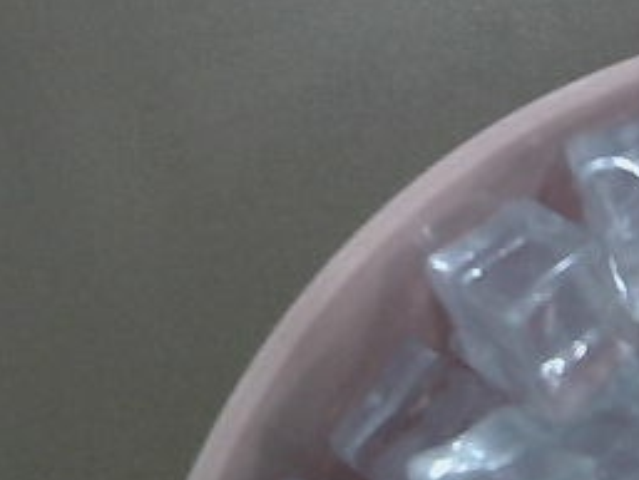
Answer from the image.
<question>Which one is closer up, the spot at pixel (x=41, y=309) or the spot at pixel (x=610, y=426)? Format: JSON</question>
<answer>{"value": "spot at pixel (x=610, y=426)"}</answer>
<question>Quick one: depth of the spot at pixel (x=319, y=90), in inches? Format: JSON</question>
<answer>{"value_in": 11}</answer>
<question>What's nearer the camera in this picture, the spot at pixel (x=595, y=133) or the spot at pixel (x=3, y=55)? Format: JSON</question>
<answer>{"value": "spot at pixel (x=595, y=133)"}</answer>
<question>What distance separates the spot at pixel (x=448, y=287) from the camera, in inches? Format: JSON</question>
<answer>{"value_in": 7}</answer>
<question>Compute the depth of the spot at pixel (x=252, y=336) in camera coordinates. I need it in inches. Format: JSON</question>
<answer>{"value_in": 10}</answer>
